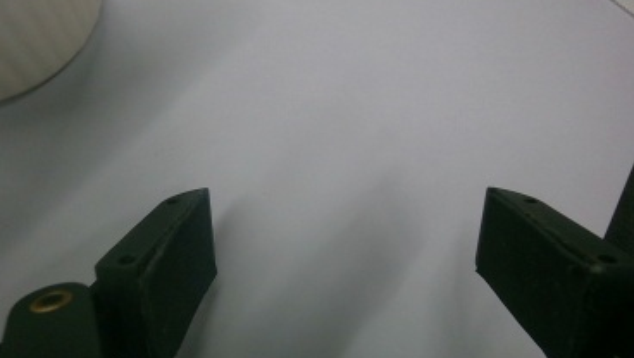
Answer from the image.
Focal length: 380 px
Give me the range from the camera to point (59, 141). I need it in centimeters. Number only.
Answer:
11.3
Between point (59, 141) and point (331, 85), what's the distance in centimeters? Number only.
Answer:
9.3
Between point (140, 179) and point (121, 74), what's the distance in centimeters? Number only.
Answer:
3.9
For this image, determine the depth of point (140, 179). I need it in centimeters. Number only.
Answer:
11.5
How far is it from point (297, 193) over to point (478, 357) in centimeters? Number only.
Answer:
7.9
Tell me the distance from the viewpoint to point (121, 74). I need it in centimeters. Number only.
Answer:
12.5
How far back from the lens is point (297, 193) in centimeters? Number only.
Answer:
12.5
